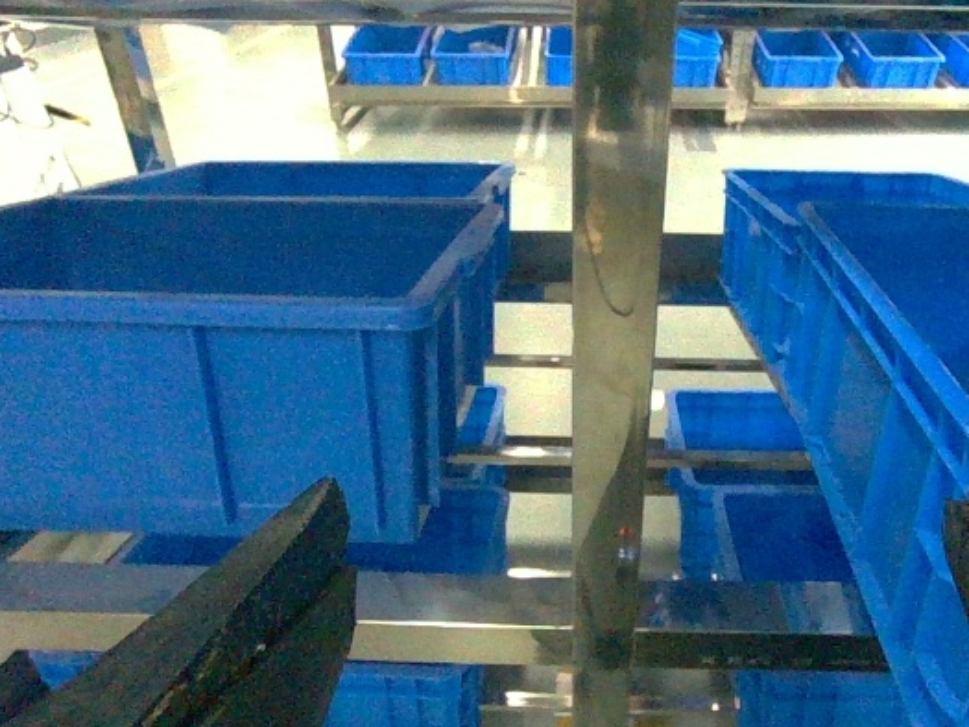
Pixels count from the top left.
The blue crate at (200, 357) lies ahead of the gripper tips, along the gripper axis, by 29.5 centimeters.
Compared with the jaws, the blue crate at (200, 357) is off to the left.
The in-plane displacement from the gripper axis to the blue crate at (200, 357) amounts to 24.3 centimeters left and 17.5 centimeters down.
